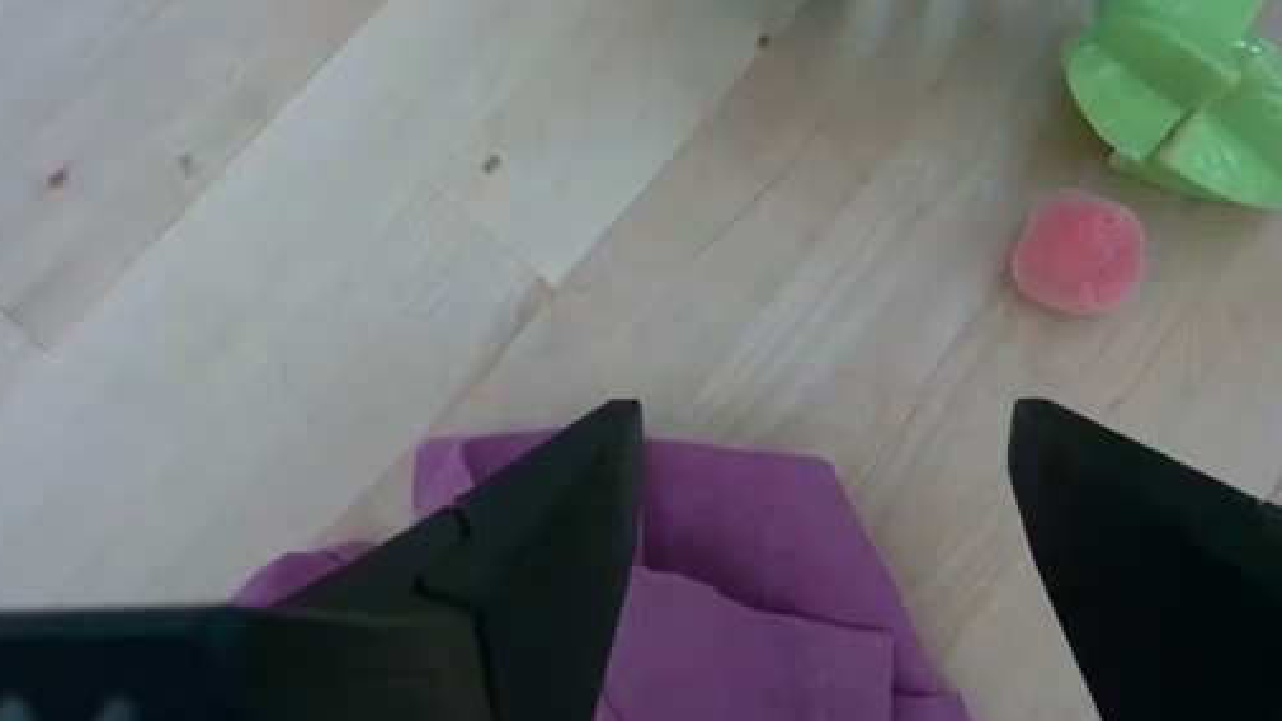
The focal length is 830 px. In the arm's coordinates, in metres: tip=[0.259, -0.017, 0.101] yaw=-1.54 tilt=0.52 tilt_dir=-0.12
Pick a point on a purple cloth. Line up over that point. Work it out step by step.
Purple cloth: pixel (767, 651)
Where the gripper would land: (766, 442)
Error right in the picture: about -0.002 m
Error up in the picture: about -0.046 m
Picture right, in the arm's axes = (cos(yaw), sin(yaw)) = (cos(-1.54), sin(-1.54)) = (0.031, -1.000)
Picture up, in the arm's axes = (-sin(yaw), cos(yaw)) = (1.000, 0.031)
Move = error right * picture right + error up * picture up = -0.002 * (0.031, -1.000) + (-0.046) * (1.000, 0.031) = (-0.046, 0.001) m
Target = tip + move = (0.259, -0.017) + (-0.046, 0.001) = (0.213, -0.016) m
Length of the move = sqrt((-0.046)^2 + 0.001^2) = 0.046 m
Lined up before the move (within 0.02 m)? 0.046 >= 0.02, so no
